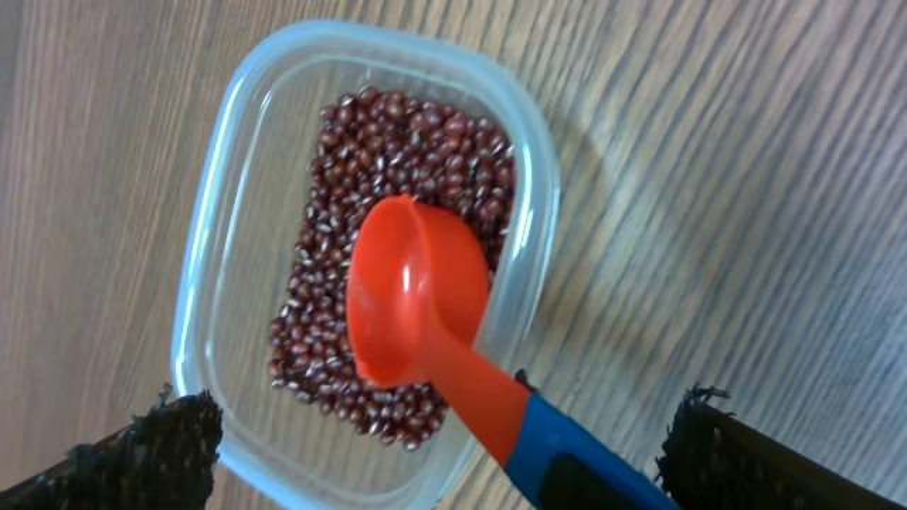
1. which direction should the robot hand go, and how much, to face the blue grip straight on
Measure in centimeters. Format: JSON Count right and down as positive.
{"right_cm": 2.2, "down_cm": 0.4}
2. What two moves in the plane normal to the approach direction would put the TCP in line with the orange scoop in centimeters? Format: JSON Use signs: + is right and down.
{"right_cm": -0.4, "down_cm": -0.3}
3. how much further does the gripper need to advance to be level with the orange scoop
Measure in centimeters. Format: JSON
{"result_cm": 5.1}
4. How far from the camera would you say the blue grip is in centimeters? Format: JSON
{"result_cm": 9.7}
